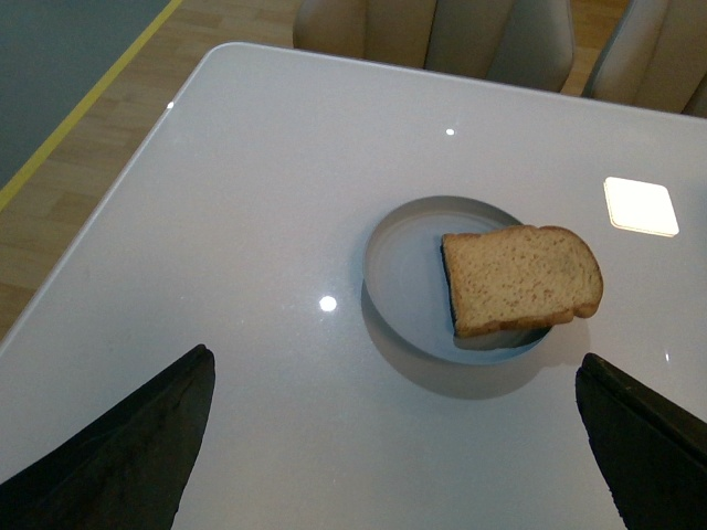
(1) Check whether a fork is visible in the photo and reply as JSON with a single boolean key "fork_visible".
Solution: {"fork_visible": false}
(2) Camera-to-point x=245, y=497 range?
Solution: Depth: 13.5 inches.
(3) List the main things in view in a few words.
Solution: bread slice, plate, white table, chairs, gripper fingers, floor
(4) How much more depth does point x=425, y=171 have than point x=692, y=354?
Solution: 5.8 inches more distance.
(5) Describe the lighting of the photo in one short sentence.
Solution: The scene is rather dim, with bright light reflections on the glossy surface.
